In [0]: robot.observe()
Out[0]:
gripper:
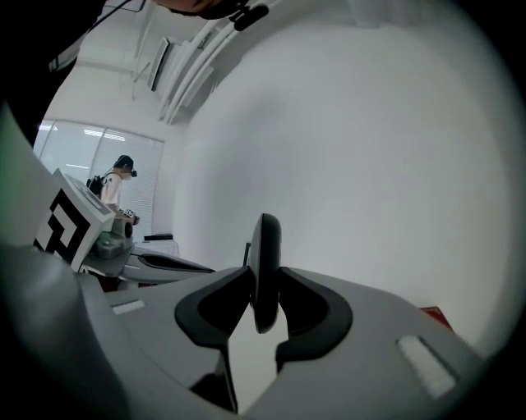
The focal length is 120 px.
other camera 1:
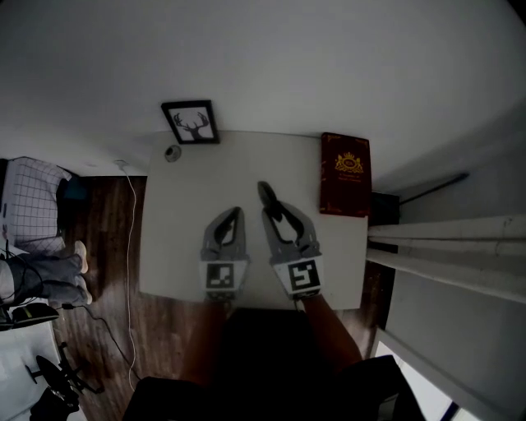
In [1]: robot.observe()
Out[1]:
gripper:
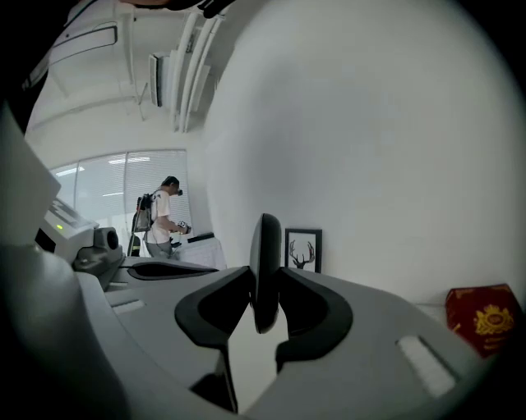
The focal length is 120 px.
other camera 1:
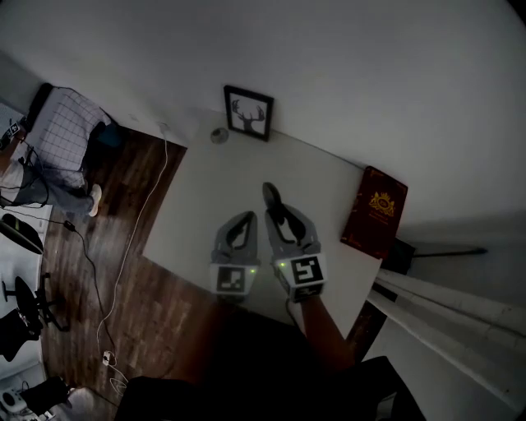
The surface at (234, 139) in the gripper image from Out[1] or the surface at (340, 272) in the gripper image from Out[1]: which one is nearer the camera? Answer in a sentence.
Of the surface at (234, 139) in the gripper image from Out[1] and the surface at (340, 272) in the gripper image from Out[1], the lower depth value goes to the surface at (340, 272) in the gripper image from Out[1].

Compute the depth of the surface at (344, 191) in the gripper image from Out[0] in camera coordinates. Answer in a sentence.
Looking through the camera, the surface at (344, 191) in the gripper image from Out[0] is about 31.1 cm away.

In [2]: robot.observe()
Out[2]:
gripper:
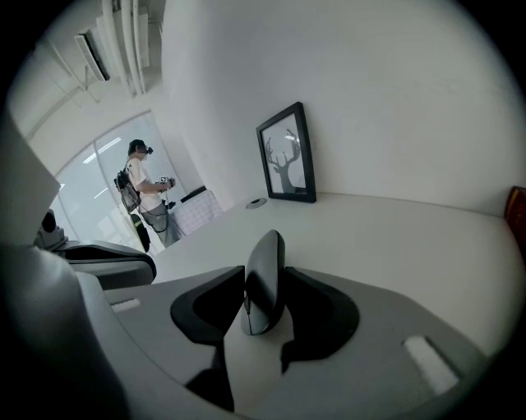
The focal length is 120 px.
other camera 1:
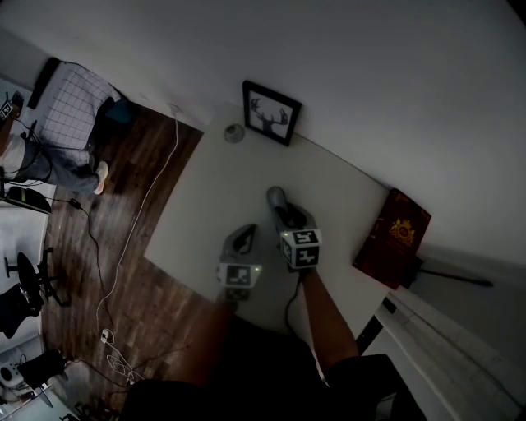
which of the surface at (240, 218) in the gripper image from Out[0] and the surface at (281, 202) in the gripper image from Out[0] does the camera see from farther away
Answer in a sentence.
Of the surface at (240, 218) in the gripper image from Out[0] and the surface at (281, 202) in the gripper image from Out[0], the more distant from the viewpoint is the surface at (240, 218) in the gripper image from Out[0].

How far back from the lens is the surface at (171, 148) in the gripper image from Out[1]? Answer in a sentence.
The distance from the camera to the surface at (171, 148) in the gripper image from Out[1] is 185.3 cm.

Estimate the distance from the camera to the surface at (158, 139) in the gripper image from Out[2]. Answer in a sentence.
The surface at (158, 139) in the gripper image from Out[2] sits 143.7 cm from the camera.

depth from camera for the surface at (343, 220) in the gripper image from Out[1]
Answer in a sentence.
From the look of it, the surface at (343, 220) in the gripper image from Out[1] is 30.5 cm from the camera.

